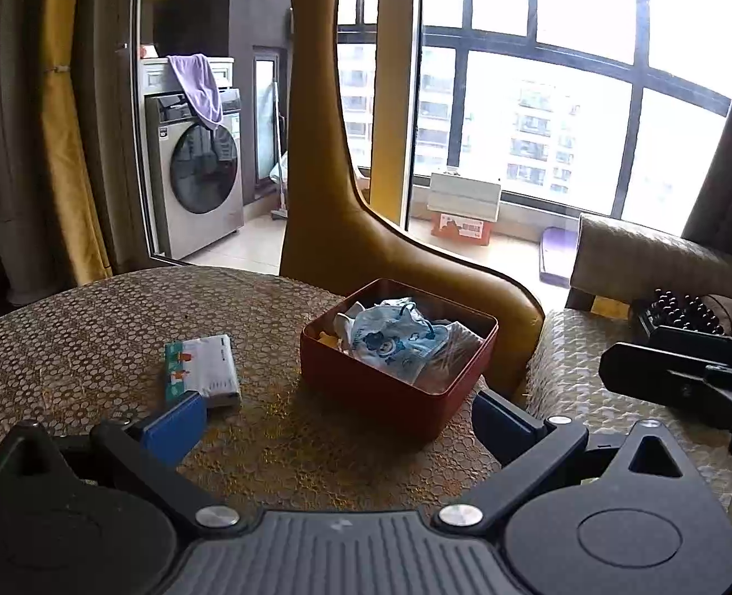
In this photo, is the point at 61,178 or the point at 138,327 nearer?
the point at 138,327

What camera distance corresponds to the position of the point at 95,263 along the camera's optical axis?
1486 mm

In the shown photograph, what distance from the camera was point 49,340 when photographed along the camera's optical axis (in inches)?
19.45

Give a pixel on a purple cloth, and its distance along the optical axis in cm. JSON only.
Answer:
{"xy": [199, 87], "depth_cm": 168.9}

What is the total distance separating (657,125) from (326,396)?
8.623 ft

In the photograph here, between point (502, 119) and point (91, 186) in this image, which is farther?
point (502, 119)

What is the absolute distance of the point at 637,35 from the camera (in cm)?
169.7

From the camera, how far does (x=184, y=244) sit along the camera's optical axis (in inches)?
74.91

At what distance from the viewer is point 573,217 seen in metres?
2.326

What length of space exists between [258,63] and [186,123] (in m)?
0.814

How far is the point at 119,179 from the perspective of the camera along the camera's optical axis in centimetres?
143.8

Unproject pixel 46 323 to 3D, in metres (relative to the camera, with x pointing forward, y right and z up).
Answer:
(0.530, -0.520, -0.043)

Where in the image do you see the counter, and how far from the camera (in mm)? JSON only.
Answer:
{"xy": [66, 325], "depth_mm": 532}

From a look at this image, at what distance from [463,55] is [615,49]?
0.975 metres

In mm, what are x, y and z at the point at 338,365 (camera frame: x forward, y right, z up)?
(441, -29, -73)

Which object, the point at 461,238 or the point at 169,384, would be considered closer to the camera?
the point at 169,384

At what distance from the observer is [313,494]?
1.139 feet

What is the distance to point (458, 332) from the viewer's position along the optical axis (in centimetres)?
46.6

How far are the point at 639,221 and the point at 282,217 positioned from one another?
7.661 ft
